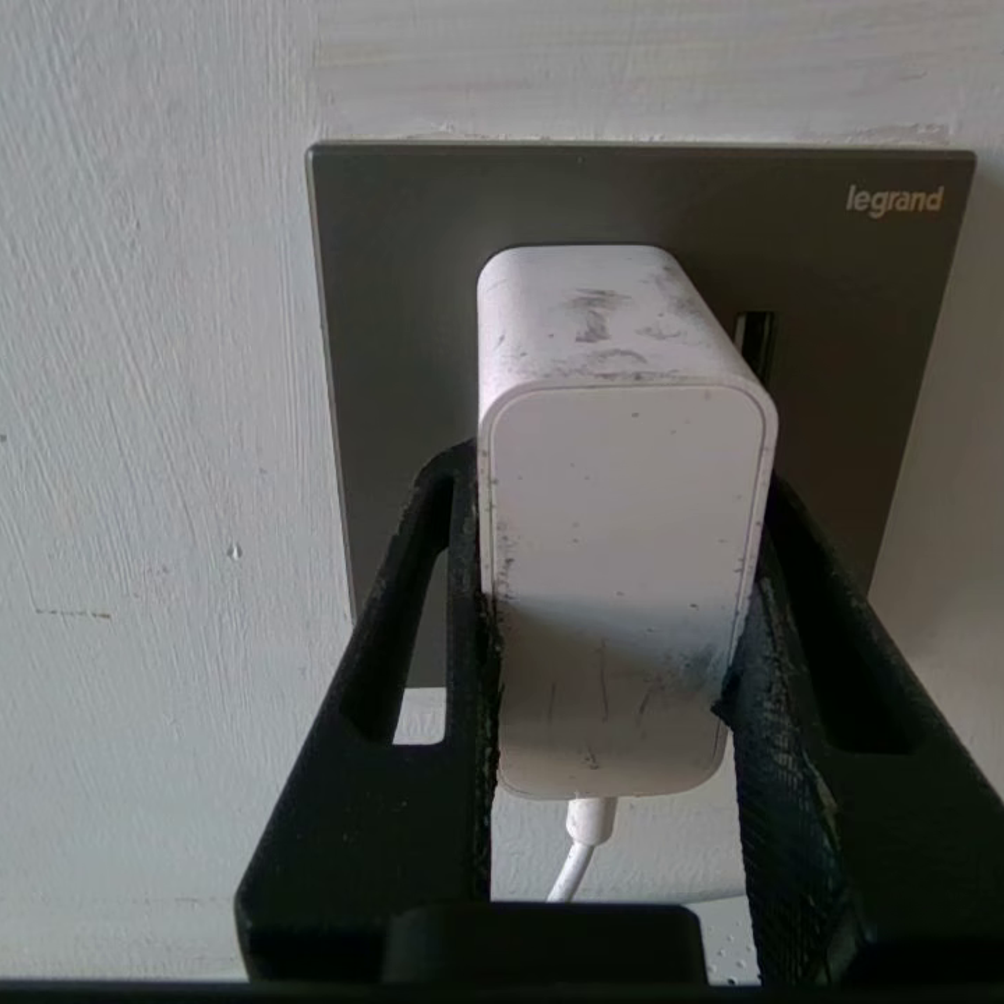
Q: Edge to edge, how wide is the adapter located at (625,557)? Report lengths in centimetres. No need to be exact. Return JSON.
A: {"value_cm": 3}
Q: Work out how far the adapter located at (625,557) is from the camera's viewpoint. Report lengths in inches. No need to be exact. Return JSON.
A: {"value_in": 4}
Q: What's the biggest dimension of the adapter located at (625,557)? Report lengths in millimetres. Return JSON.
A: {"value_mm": 73}
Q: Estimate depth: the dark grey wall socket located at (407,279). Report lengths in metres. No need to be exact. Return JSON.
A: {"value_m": 0.12}
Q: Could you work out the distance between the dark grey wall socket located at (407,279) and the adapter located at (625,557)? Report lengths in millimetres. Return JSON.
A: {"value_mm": 53}
